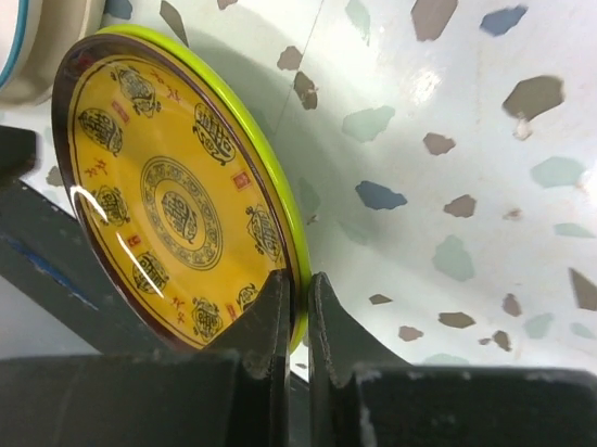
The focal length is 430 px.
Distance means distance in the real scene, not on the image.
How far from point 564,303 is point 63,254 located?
28.6cm

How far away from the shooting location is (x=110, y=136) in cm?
19.4

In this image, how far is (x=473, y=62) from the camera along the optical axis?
129 millimetres

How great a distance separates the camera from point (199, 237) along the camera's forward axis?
194 millimetres

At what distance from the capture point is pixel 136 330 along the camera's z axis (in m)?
0.28

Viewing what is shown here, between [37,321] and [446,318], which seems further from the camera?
[37,321]

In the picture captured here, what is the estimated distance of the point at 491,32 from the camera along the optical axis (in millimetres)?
123

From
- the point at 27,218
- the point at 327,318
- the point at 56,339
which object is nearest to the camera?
the point at 327,318

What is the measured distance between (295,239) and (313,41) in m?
0.07

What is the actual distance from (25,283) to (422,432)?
1.212 ft

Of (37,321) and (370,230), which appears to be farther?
(37,321)

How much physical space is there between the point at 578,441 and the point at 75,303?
0.33 meters

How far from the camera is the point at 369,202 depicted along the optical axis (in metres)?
0.17

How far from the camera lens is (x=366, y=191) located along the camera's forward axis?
16.5 cm

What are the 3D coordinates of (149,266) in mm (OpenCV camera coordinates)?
(-78, 22, 222)

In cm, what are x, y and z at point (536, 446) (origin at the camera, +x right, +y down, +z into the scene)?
(1.7, 1.6, 2.9)

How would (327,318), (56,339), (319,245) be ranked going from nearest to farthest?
1. (327,318)
2. (319,245)
3. (56,339)

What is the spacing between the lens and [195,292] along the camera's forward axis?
212 mm

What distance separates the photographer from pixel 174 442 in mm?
30

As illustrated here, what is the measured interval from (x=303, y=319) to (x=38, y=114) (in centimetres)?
19.6

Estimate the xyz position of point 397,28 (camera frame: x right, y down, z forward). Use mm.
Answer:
(31, -61, 134)

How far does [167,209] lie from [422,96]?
0.401 feet
